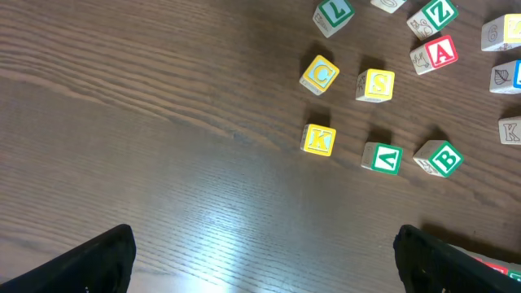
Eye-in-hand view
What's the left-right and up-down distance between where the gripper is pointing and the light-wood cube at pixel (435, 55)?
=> 186 millimetres to the right, 36 millimetres up
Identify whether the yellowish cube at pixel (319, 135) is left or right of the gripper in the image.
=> right
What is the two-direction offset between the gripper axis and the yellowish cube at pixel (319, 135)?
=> 62 millimetres to the right, 42 millimetres down
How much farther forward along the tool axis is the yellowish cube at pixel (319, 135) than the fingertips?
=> 191 millimetres
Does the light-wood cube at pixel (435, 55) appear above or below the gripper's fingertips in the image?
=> above
